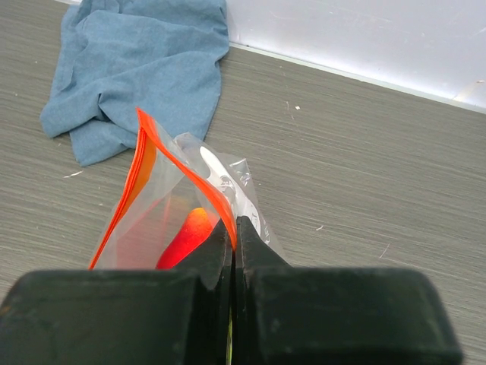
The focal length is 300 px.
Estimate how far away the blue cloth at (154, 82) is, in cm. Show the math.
Actual size: about 26.1 cm
Edge pixels: (52, 82), (220, 82)
Apparent size = 220 - 52 = 168 px
Distance = focal length * actual size / apparent size = 300 * 26.1 / 168 = 46.6 cm
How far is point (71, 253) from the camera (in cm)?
35.5
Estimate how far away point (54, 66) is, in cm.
48.3
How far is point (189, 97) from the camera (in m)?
0.463
